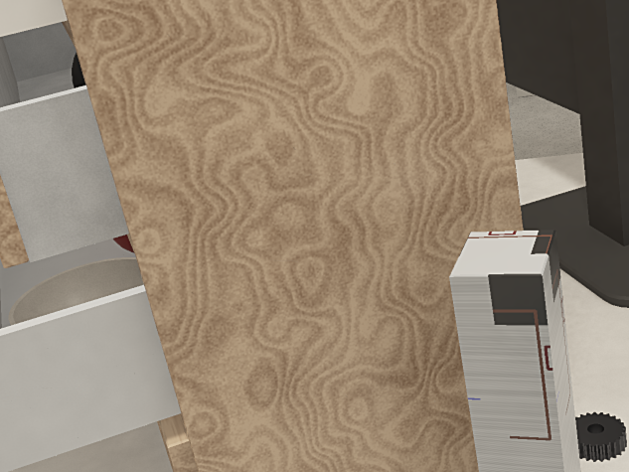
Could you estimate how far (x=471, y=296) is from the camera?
17.42 inches

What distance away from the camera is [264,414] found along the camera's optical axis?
509 mm

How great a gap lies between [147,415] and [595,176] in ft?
1.594

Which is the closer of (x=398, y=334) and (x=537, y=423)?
(x=537, y=423)

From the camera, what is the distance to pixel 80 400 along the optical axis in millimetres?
499

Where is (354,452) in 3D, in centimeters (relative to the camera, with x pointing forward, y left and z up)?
(53.4, -2.2, -11.7)

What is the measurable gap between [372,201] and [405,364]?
96 millimetres

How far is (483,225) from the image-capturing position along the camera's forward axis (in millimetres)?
511

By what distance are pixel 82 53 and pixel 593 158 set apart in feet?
1.753

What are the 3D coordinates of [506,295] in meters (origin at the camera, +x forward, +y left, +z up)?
(0.436, -0.085, -0.026)

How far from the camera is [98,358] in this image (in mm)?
495

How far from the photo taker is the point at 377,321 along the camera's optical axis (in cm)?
51.1

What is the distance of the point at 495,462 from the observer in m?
0.479

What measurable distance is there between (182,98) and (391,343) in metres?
0.172

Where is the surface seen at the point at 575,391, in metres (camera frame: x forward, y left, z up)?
(0.673, -0.178, -0.106)

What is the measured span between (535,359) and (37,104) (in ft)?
0.828

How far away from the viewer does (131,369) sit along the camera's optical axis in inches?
19.76

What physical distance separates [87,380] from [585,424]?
313 mm

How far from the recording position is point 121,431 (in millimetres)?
512
